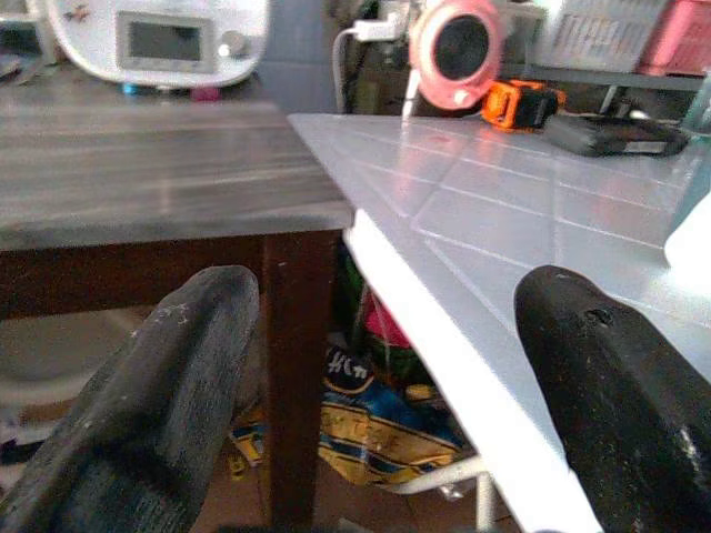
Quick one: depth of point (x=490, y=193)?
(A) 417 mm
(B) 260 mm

A

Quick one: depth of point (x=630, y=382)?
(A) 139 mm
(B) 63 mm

B

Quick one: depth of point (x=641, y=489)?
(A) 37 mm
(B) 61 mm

B

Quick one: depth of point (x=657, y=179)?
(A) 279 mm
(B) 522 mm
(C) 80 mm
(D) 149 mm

B

